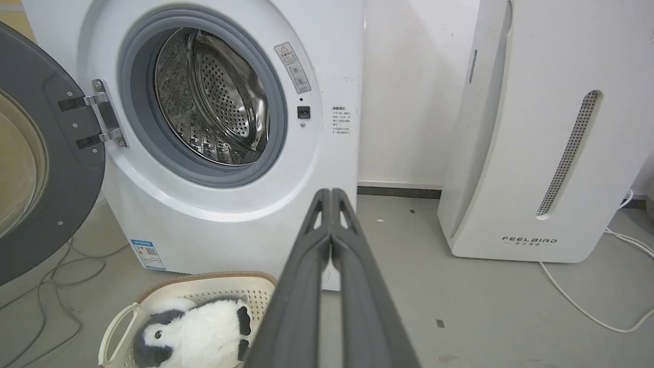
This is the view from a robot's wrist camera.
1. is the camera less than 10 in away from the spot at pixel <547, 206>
no
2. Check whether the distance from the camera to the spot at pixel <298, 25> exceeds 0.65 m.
no
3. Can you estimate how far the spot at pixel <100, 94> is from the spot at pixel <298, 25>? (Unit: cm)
Close to 41.8 cm.
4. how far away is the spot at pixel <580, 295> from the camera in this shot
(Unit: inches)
About 24.2 in from the camera.
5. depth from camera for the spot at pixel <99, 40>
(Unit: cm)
The spot at pixel <99, 40> sits about 43.3 cm away.
